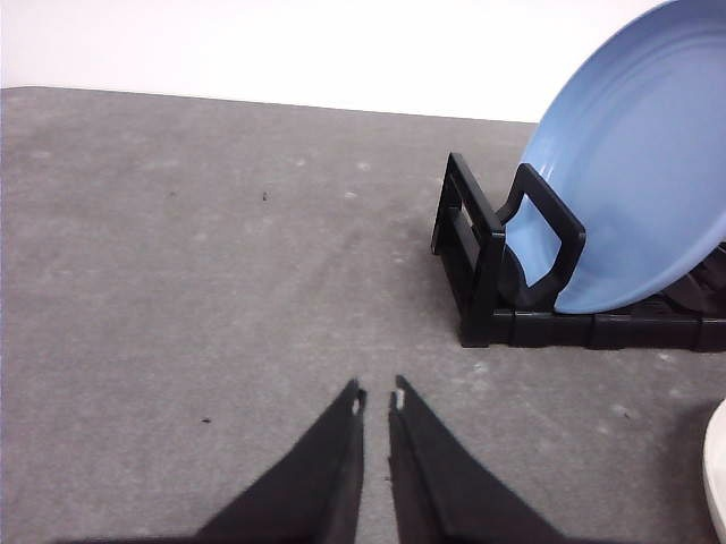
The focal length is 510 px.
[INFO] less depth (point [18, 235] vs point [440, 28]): Point [18, 235].
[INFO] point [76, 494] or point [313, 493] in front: Point [313, 493].
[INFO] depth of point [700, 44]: 303 millimetres.
